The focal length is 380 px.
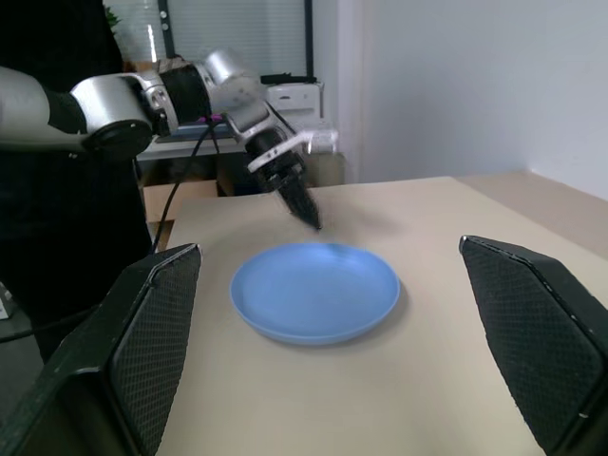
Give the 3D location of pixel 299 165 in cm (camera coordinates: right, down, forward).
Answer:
(0.3, -7.3, 45.1)

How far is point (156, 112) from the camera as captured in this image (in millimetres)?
389

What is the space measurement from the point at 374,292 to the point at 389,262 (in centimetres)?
6.8

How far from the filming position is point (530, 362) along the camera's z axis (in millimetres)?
72

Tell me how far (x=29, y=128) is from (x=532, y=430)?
0.39m

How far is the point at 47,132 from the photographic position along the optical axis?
0.33 meters

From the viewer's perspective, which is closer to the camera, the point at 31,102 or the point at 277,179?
the point at 31,102

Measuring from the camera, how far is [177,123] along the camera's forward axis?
1.339 feet

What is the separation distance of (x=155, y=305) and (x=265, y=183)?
39.2cm

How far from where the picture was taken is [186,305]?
0.286ft

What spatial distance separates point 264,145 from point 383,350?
264mm

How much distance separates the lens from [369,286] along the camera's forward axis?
398 mm

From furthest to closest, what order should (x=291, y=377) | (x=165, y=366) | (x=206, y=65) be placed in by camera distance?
(x=206, y=65) > (x=291, y=377) > (x=165, y=366)

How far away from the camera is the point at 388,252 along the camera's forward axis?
46.8cm

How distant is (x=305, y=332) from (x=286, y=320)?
24mm

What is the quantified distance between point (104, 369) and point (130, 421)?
0.040ft

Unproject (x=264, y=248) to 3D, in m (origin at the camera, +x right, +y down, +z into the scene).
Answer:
(-0.044, 0.030, 0.499)

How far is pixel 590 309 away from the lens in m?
0.06

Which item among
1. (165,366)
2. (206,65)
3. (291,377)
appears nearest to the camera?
(165,366)

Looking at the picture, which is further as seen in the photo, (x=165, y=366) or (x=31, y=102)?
(x=31, y=102)

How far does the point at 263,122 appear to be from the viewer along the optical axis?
45.0 cm

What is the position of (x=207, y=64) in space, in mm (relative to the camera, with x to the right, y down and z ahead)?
(-102, -185, 421)

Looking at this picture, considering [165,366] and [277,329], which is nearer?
[165,366]
